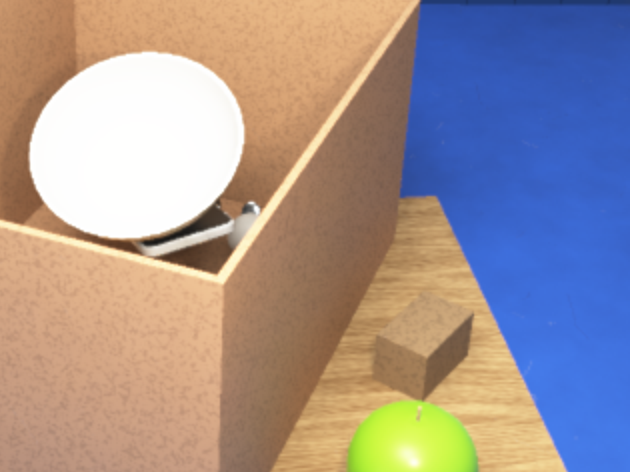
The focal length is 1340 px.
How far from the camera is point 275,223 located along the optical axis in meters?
0.772

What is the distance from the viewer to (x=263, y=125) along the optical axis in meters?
1.120

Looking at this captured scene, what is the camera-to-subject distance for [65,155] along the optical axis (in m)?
1.002

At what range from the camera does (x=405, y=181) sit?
122.5cm

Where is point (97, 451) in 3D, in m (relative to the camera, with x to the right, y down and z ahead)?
(-0.131, 0.129, 0.803)

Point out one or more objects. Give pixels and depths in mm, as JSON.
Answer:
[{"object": "box", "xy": [423, 345], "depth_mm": 957}, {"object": "bowl", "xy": [137, 147], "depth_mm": 1022}]

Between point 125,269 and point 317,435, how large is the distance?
267mm

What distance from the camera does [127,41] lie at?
1.121 meters

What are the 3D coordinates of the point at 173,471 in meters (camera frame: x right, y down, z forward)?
(-0.083, 0.138, 0.790)

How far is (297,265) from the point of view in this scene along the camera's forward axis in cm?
84.3

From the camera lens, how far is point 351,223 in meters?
0.965

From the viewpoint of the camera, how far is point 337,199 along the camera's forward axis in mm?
906
